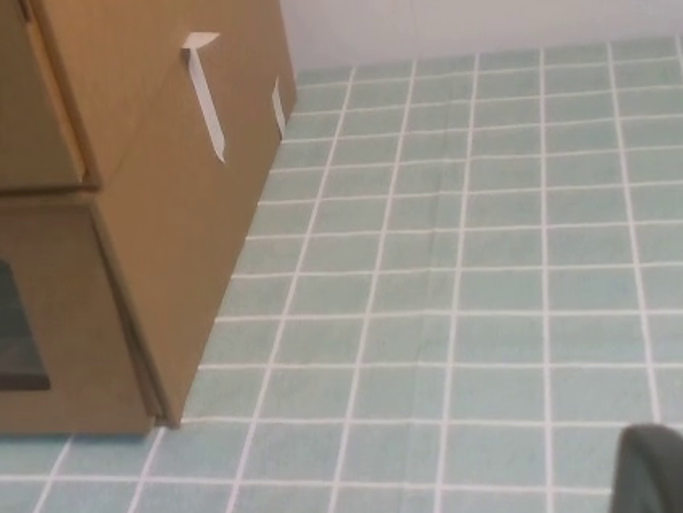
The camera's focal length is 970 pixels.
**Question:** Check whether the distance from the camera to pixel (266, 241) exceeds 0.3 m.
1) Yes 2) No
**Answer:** 1)

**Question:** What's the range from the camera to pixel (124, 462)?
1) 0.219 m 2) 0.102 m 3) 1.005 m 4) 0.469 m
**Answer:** 4)

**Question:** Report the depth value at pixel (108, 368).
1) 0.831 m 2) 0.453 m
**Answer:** 2)

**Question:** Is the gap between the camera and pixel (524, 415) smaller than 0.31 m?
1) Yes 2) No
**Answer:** 2)

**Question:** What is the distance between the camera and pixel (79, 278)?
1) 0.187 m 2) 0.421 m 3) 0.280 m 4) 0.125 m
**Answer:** 2)

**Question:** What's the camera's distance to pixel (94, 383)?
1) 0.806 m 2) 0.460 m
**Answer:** 2)

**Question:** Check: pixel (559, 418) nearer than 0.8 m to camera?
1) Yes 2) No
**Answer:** 1)

